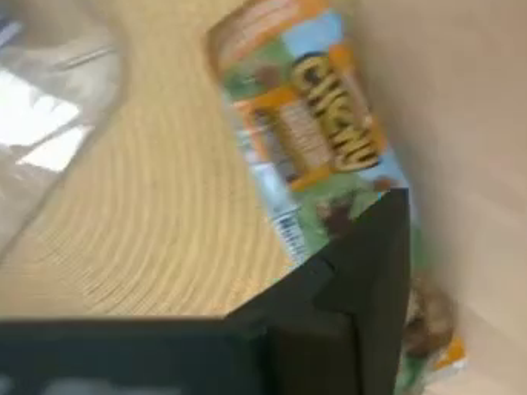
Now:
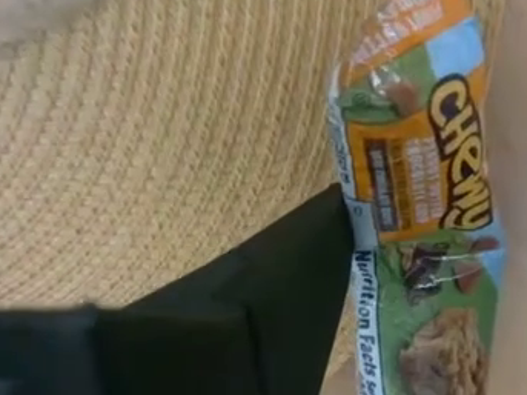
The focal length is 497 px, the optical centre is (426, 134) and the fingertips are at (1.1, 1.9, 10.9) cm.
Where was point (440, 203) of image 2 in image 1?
[324, 151]
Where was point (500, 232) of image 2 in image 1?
[398, 170]
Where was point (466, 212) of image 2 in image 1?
[351, 155]
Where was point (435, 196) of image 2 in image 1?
[318, 145]
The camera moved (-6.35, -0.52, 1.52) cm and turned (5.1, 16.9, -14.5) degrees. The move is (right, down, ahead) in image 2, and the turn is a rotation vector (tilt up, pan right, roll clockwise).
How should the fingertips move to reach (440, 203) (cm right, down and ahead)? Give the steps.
Match in image 1: (324, 151)
Lens distortion: small
Corrected for the turn = (324, 151) rotated by (-5.1, -16.9, 14.5) degrees = (150, 150)
Disparity in x = 150 − 440 = -290 px
Pixels from centre = 150 − 426 = -276 px
Depth = (focal length × move right − pixels from centre × move ahead) / disparity = (497 × (-6.35) − (-276) × 1.52) / (-290) = (-3155.95 − (-419.52)) / (-290) = -2736.43 / (-290) = 9.4 cm
Right of the camera = (x − centre x) × depth / focal length = (440 − 426) × 9.4 / 497 = 0.3 cm
Down from the camera = (y − centre y) × depth / focal length = (203 − 134) × 9.4 / 497 = 1.3 cm
Offset = (right, down, depth) − fingertips = (0.3, 1.3, 9.4) − (1.1, 1.9, 10.9) = (-0.8, -0.6, -1.5) cm
Between the fingers? maybe
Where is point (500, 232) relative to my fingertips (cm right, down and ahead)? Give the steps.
Match in image 1: (398, 170)
Lens distortion: small
Corrected for the turn = (398, 170) rotated by (-5.1, -16.9, 14.5) degrees = (229, 190)
Disparity in x = 229 − 500 = -271 px
Pixels from centre = 229 − 426 = -197 px
Depth = (focal length × move right − pixels from centre × move ahead) / disparity = (497 × (-6.35) − (-197) × 1.52) / (-271) = (-3155.95 − (-299.44)) / (-271) = -2856.51 / (-271) = 10.5 cm
Right of the camera = (x − centre x) × depth / focal length = (500 − 426) × 10.5 / 497 = 1.6 cm
Down from the camera = (y − centre y) × depth / focal length = (232 − 134) × 10.5 / 497 = 2.1 cm
Offset = (right, down, depth) − fingertips = (1.6, 2.1, 10.5) − (1.1, 1.9, 10.9) = (0.5, 0.2, -0.4) cm
Between the fingers? yes
